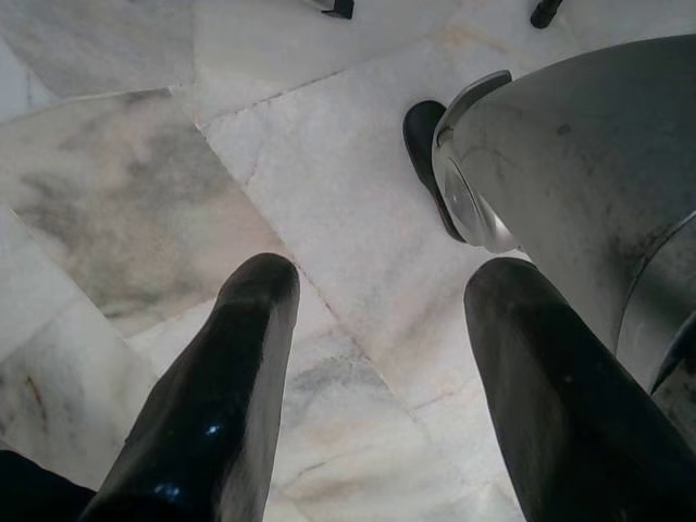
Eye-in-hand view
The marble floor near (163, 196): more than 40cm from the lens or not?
Yes
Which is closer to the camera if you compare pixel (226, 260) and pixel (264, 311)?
That's pixel (264, 311).
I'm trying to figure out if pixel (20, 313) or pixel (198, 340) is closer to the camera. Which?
It's pixel (198, 340).
